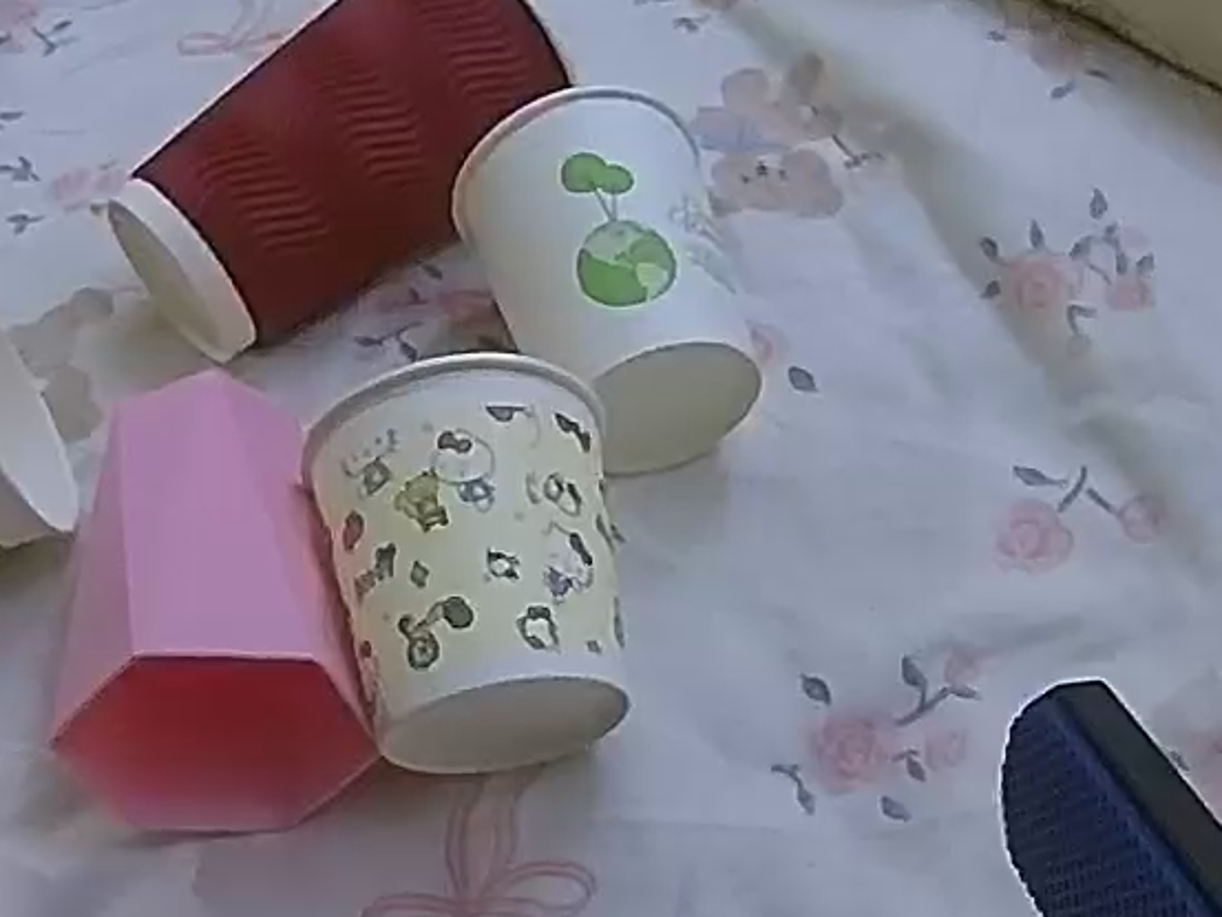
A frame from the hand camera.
Counting pixel columns from the left edge, does the pink faceted cup @ <197, 617> sit in a lower-numbered column than the green globe @ <606, 264>?
yes
Under the rule 'ignore the red ribbed cup @ <341, 142> unless it is the farther of it and the pink faceted cup @ <197, 617> from the lens', is the red ribbed cup @ <341, 142> ignored?
no
Poking the pink faceted cup @ <197, 617> so it drifts away from the cartoon-print cup @ <473, 562>: left or right side, as the camera sees it?
right
